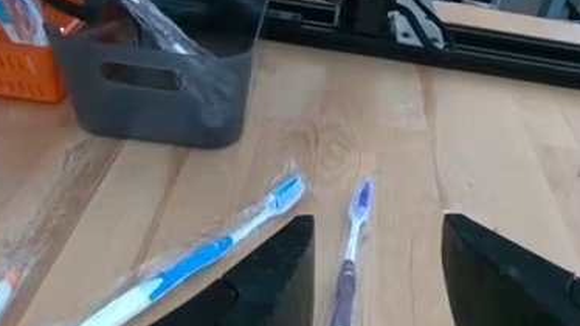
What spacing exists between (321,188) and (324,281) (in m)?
0.081

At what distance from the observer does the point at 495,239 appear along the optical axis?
0.287 feet

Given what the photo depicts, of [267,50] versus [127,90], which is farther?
[267,50]

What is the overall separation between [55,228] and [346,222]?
0.181 metres

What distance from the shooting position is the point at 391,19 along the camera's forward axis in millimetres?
508

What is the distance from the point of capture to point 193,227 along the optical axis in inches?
12.69

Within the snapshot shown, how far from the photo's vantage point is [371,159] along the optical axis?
0.390 meters

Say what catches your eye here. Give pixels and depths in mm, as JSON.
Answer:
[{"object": "grey bin", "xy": [163, 59], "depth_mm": 326}, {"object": "purple-tipped brush", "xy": [349, 256], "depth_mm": 311}]

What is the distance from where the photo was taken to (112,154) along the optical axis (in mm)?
368

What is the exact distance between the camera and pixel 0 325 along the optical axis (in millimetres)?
262

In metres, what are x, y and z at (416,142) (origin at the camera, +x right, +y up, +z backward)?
(0.106, 0.018, -0.413)

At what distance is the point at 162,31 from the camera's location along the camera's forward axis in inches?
16.26

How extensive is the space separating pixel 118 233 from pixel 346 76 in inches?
10.38

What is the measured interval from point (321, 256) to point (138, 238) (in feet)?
0.367

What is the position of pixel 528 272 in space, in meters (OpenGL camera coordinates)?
(0.036, -0.017, -0.073)

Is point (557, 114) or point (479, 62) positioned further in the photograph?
point (479, 62)

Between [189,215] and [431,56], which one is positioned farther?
[431,56]

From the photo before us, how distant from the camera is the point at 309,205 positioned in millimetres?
345
